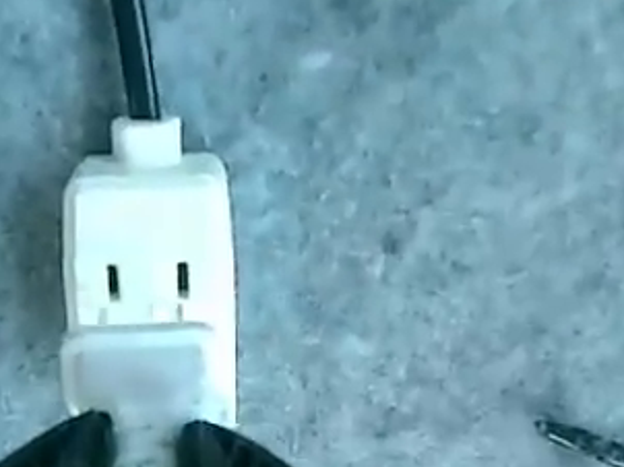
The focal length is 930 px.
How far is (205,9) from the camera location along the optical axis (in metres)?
0.158

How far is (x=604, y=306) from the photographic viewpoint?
0.618 feet

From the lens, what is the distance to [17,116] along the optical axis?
6.37 inches

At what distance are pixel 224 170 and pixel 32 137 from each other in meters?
0.036

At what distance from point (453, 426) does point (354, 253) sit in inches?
1.78

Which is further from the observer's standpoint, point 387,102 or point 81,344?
point 387,102

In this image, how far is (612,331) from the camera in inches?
7.50

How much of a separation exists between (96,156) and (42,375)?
0.048 metres

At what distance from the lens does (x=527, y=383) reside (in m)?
0.193

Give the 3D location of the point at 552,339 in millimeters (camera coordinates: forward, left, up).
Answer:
(190, -47, -21)

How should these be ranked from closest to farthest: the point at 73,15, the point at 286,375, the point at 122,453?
1. the point at 122,453
2. the point at 73,15
3. the point at 286,375

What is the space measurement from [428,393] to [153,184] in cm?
7.5

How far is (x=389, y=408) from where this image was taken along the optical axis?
192mm

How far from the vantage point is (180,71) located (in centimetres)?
16.2

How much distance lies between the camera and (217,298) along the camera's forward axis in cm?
14.8

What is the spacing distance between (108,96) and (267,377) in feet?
0.211

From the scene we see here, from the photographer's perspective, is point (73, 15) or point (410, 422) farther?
point (410, 422)

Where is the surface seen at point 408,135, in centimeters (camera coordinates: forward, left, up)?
(17.0, -1.7, 1.8)

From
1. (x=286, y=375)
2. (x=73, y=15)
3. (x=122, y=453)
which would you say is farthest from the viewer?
(x=286, y=375)

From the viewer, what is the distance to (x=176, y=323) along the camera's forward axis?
143 mm

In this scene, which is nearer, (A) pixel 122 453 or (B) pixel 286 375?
(A) pixel 122 453

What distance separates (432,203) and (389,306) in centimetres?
2.2

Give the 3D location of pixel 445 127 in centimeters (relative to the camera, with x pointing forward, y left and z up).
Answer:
(17.1, -2.4, 1.9)
